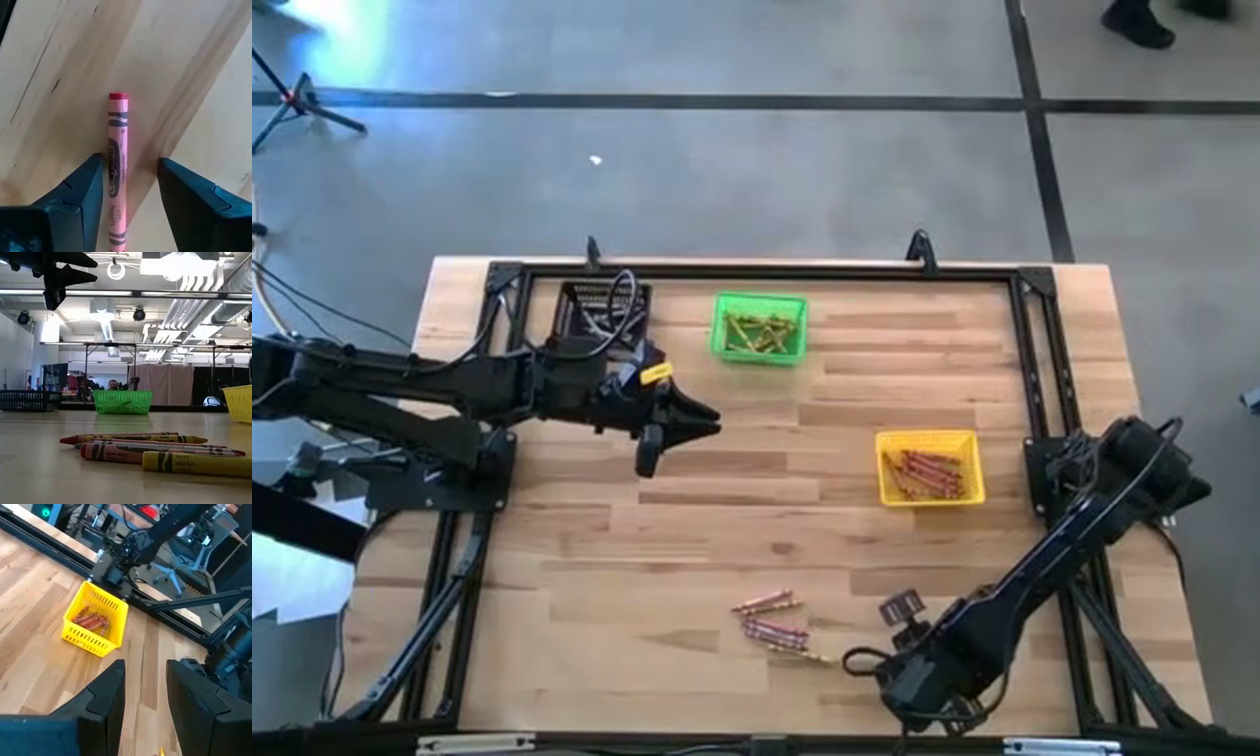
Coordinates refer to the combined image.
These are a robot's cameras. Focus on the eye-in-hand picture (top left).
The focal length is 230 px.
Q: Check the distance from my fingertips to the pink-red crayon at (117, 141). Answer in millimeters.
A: roughly 16 mm
